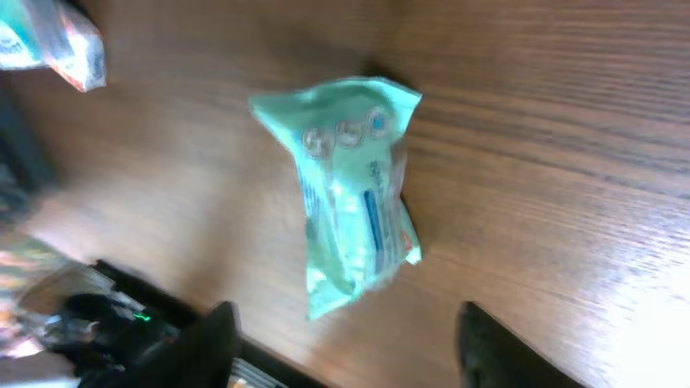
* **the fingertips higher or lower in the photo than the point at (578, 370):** higher
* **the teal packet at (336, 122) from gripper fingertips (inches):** 3.7
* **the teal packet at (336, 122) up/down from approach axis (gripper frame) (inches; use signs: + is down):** -1.3
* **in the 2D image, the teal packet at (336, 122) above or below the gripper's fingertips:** above
